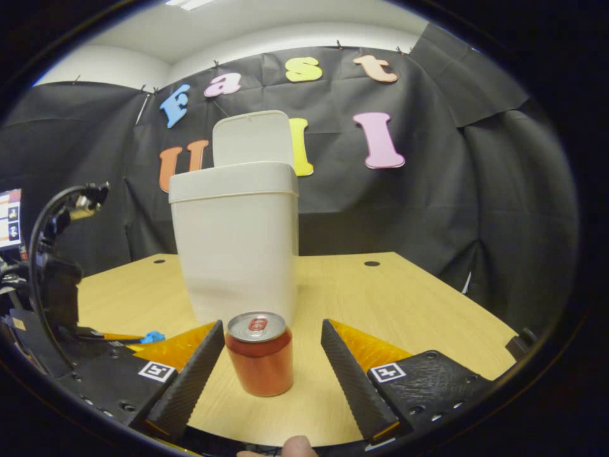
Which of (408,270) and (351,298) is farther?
(408,270)

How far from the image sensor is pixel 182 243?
26.4cm

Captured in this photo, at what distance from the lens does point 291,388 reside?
167 millimetres

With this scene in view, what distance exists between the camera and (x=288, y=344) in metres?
0.153

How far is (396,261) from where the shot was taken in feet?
2.117

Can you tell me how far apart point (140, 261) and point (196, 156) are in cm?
63.8

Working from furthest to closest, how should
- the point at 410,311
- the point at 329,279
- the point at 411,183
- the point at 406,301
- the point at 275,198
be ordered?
1. the point at 411,183
2. the point at 329,279
3. the point at 406,301
4. the point at 410,311
5. the point at 275,198

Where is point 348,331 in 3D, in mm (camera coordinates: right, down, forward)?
(33, 79, 121)

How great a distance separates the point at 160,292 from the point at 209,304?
0.265m

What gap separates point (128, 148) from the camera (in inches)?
31.89

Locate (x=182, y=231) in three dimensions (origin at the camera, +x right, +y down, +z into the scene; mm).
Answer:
(-180, 4, 261)

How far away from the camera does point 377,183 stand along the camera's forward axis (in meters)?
0.722

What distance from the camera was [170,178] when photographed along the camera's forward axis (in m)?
0.252

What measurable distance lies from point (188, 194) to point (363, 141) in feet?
2.309

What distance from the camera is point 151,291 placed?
0.408 m

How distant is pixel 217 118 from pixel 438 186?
3.538 ft

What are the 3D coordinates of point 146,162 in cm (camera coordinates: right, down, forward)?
(-88.1, -44.8, 83.2)

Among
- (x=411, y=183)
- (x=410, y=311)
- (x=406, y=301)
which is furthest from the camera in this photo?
(x=411, y=183)

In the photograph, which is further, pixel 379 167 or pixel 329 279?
pixel 379 167

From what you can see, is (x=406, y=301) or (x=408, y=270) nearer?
(x=406, y=301)

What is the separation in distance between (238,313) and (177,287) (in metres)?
0.300

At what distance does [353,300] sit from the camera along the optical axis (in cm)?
40.6

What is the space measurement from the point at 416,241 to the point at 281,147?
65.1cm
